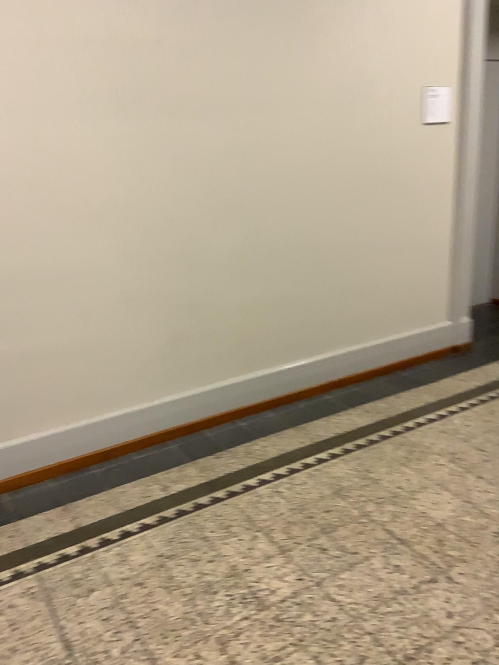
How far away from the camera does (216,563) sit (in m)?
2.28

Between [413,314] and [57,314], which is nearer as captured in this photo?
[57,314]

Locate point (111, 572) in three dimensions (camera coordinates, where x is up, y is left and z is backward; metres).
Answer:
(-0.87, 0.50, -2.26)

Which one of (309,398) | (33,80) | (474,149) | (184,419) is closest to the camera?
(33,80)

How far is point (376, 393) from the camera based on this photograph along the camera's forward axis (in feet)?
11.9

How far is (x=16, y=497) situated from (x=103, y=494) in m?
0.39

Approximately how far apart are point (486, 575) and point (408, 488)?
0.56 meters

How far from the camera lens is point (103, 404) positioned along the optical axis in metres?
3.04

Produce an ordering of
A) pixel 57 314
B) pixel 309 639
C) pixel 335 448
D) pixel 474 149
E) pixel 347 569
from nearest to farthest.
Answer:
pixel 309 639, pixel 347 569, pixel 57 314, pixel 335 448, pixel 474 149

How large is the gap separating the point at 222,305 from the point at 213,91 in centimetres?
108

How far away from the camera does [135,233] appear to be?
2919 millimetres

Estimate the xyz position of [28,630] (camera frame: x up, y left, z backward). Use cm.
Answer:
(-96, 71, -202)

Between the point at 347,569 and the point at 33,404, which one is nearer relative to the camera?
the point at 347,569

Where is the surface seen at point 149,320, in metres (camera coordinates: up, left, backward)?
(0.06, 0.50, -3.08)

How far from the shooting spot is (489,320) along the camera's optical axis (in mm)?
4528

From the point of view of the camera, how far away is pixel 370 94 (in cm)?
343

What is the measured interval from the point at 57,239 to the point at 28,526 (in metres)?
1.22

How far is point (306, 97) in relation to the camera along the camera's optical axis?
322 cm

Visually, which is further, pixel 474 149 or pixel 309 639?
pixel 474 149

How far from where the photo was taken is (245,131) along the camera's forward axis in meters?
3.09

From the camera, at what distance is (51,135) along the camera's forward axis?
8.55 feet

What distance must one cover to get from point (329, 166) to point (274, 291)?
2.52 feet

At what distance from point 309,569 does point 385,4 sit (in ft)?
9.47
